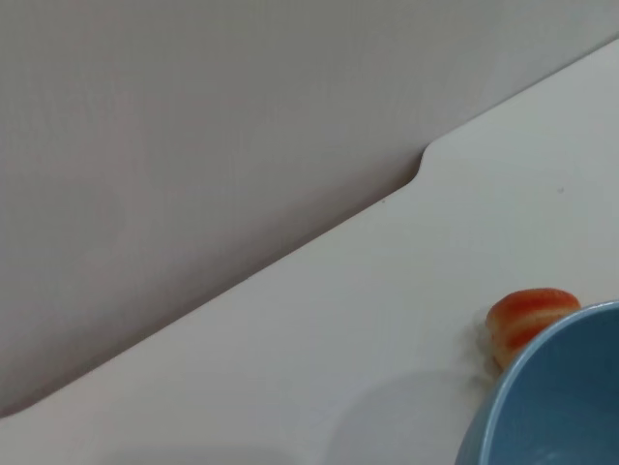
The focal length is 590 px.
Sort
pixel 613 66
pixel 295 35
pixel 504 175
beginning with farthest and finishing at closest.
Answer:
pixel 613 66, pixel 504 175, pixel 295 35

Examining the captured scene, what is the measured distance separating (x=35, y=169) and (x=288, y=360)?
0.167 metres

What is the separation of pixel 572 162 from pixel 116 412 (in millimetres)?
388

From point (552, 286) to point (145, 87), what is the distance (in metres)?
0.281

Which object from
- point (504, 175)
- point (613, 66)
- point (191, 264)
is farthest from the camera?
point (613, 66)

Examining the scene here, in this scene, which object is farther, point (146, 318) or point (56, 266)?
point (146, 318)

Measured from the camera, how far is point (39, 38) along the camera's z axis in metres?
0.228

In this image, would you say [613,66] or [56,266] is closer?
[56,266]

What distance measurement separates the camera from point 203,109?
304 millimetres

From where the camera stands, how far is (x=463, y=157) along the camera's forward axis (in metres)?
0.479

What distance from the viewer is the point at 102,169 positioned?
0.286 metres

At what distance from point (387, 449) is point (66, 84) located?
23.0 centimetres

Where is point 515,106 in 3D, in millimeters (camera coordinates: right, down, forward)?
(191, -116, 533)

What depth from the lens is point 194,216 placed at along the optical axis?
0.351 m

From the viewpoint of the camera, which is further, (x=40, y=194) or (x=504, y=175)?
(x=504, y=175)

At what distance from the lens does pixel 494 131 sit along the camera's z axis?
50.6 centimetres

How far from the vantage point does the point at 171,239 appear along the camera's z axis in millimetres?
351

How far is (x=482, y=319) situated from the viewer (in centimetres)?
36.5

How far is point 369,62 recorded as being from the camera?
372mm

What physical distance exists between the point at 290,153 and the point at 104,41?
151 mm

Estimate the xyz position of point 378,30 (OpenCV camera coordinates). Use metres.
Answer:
(0.046, -0.124, 0.359)

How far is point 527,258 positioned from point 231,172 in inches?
8.24

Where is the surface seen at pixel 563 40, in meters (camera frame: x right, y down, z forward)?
(0.238, -0.178, 0.544)
